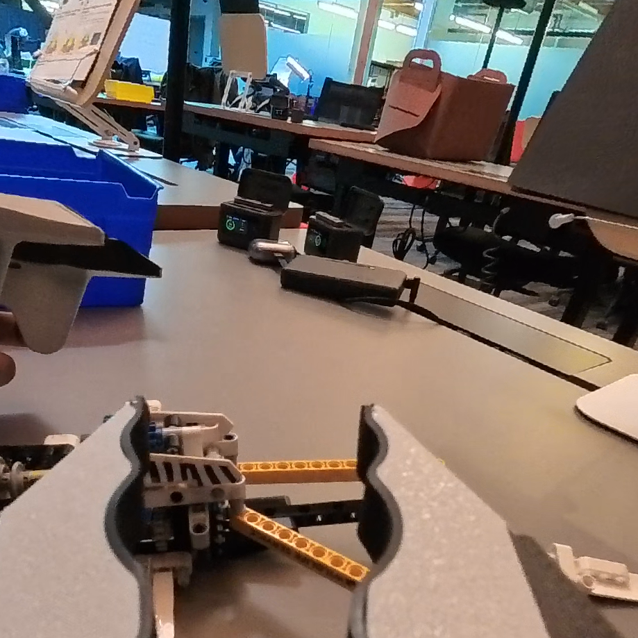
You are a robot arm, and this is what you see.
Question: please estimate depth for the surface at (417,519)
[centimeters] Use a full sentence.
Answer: The surface at (417,519) sits 9.0cm from the camera.

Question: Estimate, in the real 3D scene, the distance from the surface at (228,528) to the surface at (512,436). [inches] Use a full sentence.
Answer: The surface at (228,528) and the surface at (512,436) sit about 10.0in from each other.

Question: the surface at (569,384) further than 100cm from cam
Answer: no

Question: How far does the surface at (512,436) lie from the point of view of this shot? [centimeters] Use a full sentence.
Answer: In this image, the depth of the surface at (512,436) is roughly 40.5cm.

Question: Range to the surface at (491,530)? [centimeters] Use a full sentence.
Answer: In camera coordinates, the surface at (491,530) has a depth of 9.0cm.

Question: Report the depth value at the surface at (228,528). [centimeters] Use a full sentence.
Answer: The surface at (228,528) sits 22.1cm from the camera.

